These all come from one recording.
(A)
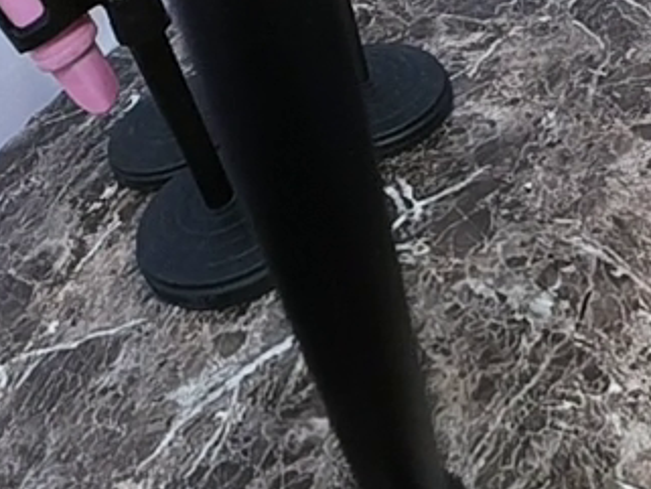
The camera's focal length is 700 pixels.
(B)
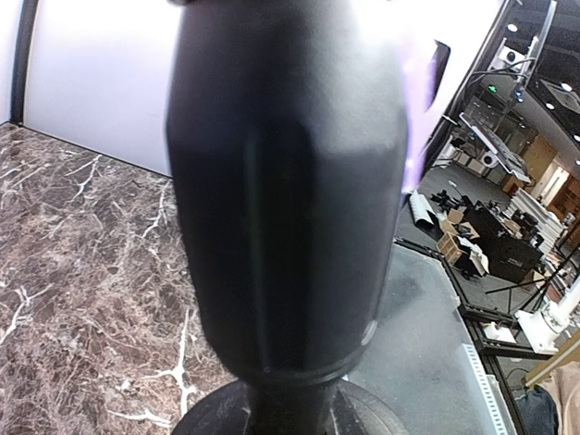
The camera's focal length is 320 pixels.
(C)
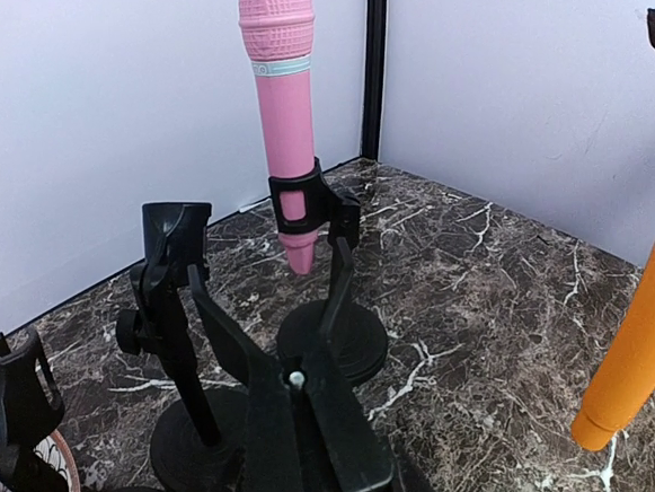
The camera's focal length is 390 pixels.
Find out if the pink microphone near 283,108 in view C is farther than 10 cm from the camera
yes

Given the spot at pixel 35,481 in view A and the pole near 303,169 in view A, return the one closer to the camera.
pole near 303,169 in view A

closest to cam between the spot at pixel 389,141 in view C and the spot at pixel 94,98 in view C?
spot at pixel 94,98 in view C

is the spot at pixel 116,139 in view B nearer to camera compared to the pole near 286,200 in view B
no

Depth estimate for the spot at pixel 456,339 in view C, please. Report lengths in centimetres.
39.2

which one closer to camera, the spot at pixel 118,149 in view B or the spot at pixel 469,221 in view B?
spot at pixel 118,149 in view B

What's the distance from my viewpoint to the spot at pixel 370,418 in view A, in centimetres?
6.7

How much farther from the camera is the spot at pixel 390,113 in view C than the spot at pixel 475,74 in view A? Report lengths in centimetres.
39.0

